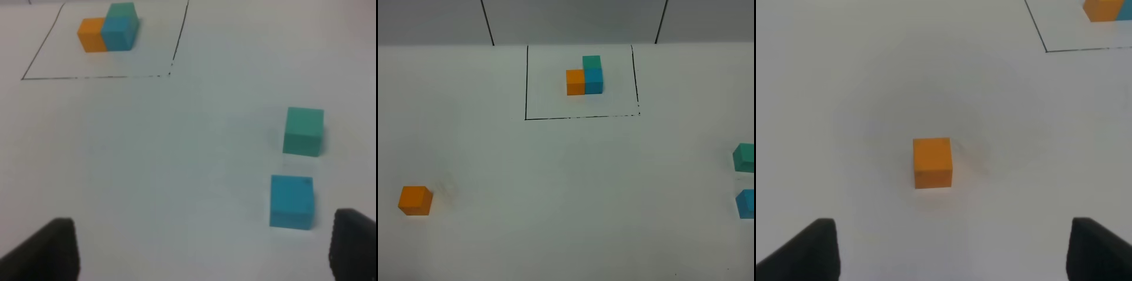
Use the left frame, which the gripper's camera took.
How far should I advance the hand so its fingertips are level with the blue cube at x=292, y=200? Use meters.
0.197 m
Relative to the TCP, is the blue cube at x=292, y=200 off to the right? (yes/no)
yes
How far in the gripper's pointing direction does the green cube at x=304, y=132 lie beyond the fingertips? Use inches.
10.4 in
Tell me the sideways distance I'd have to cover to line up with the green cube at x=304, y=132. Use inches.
right 5.2 in
